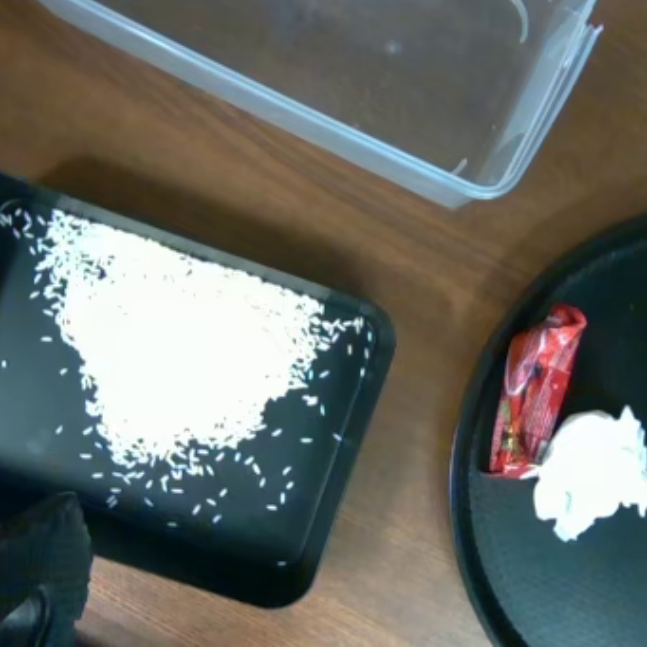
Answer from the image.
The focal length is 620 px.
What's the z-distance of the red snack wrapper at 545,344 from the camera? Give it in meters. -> Its depth is about 0.371 meters.
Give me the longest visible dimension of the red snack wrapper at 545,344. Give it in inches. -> I'd say 4.4 inches.
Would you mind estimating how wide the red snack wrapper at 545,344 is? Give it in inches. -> roughly 1.4 inches
